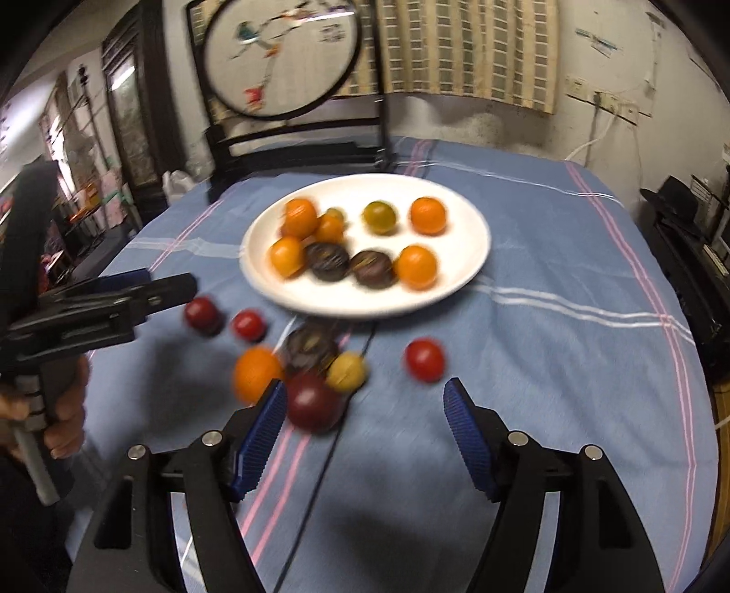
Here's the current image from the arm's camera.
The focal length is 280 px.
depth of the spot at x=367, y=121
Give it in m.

0.368 m

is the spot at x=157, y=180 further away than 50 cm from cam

yes

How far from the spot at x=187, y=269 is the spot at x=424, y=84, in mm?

957 mm

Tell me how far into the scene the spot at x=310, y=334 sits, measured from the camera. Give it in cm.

20.9 cm

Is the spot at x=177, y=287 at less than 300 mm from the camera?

yes

